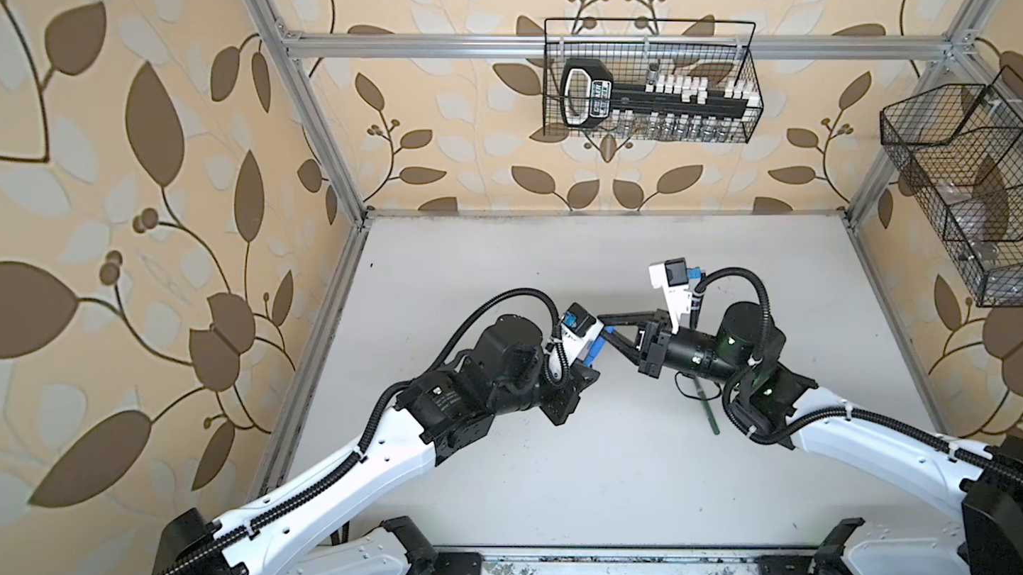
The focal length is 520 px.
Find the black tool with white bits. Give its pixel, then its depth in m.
(684, 91), 0.832 m
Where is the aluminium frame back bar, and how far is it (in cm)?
(708, 45), 91.5 cm
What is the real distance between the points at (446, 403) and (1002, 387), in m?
0.878
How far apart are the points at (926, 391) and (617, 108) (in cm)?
78.6
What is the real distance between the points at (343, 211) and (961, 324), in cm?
128.8
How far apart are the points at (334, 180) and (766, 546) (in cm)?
109.8
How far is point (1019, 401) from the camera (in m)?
0.809
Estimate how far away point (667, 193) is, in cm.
121.6
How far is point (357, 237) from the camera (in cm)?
123.9
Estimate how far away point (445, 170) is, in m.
1.173
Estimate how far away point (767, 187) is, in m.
1.191
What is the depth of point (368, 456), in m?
0.484
